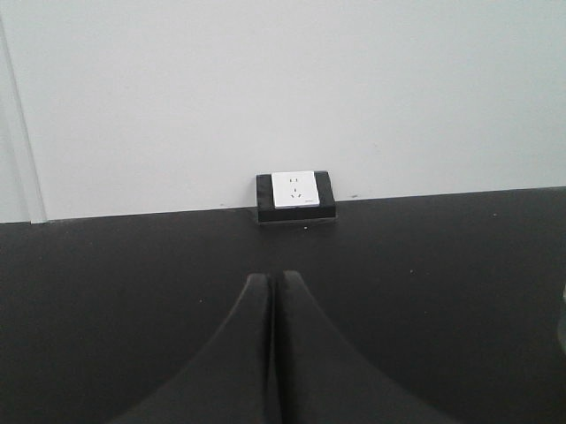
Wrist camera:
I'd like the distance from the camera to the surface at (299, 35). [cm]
about 79.0 cm

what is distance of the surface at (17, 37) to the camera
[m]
about 0.753 m

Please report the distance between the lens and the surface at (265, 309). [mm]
about 93 mm

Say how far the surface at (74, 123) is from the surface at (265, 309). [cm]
about 82.3 cm

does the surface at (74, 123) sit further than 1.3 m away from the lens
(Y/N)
N

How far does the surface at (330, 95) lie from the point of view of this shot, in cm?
about 83.2 cm

